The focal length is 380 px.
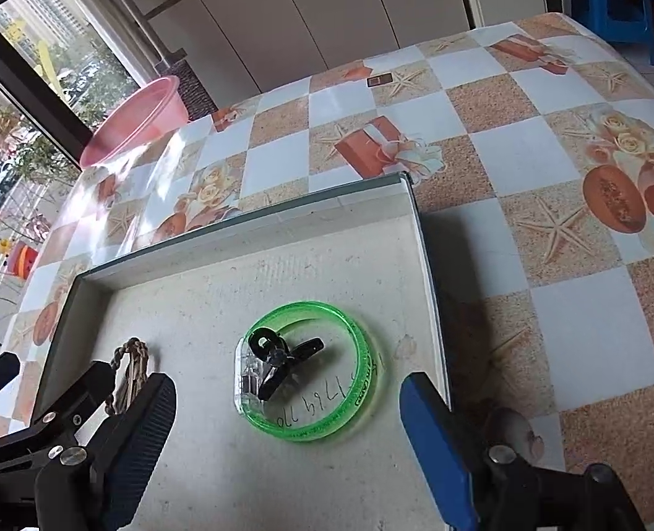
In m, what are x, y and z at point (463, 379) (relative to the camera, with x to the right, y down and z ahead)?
(0.067, 0.054, 0.170)

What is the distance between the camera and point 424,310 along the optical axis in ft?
0.642

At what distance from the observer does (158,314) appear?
26.7cm

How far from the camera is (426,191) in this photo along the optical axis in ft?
0.795

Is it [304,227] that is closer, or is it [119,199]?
[304,227]

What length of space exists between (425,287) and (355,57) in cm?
136.1

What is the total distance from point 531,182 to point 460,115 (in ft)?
0.294

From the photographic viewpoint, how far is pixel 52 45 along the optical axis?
0.918m

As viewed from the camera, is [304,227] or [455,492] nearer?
[455,492]

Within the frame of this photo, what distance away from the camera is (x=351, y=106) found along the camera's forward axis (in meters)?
0.330

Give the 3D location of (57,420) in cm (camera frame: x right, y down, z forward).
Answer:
(-11.1, 6.4, 11.9)

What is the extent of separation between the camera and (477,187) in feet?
0.750

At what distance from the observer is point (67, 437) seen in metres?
0.115

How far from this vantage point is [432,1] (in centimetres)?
107.6

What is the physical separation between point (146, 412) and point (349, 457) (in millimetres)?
109

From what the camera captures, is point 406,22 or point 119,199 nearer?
point 119,199

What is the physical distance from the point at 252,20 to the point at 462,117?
4.011 feet

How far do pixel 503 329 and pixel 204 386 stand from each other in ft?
0.566

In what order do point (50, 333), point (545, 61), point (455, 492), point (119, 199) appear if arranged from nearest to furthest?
point (455, 492), point (545, 61), point (50, 333), point (119, 199)

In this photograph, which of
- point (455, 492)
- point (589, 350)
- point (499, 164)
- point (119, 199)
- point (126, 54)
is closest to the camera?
point (455, 492)

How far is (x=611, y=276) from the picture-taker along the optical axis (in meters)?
0.163

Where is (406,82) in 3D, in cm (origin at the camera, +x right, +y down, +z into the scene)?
(7.7, -17.0, 32.2)

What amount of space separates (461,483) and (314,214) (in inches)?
7.42
